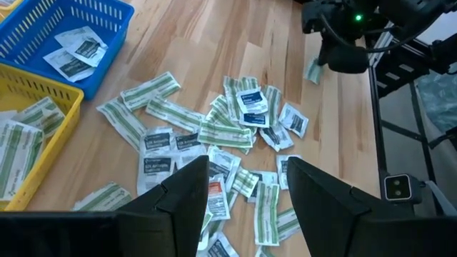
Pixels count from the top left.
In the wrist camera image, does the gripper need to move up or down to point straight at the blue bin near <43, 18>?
Up

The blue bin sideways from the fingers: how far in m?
0.265 m to the left

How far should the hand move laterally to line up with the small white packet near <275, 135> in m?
0.065 m to the right

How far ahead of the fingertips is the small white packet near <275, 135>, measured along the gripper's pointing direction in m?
0.270 m

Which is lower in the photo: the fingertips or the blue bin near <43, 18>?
The fingertips

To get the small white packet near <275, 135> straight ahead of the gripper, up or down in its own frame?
Down

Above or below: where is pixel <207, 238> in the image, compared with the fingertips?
Below

